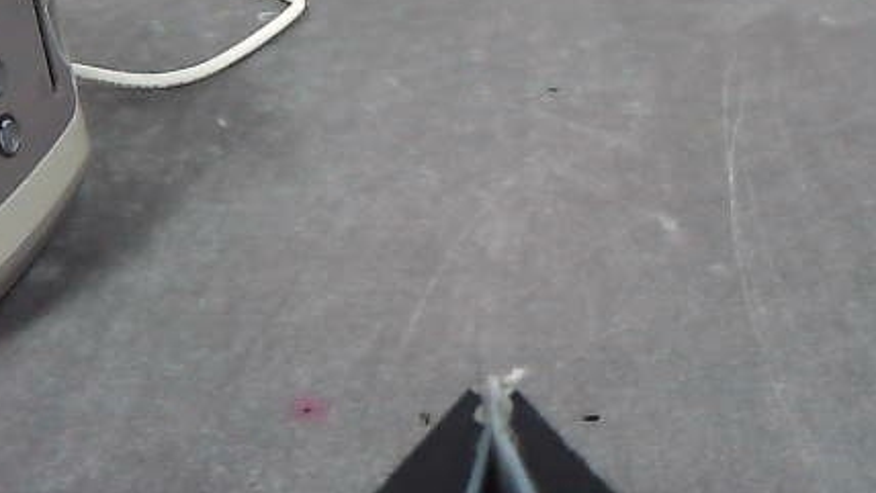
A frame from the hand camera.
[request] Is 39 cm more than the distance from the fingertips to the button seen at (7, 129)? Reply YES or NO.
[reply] YES.
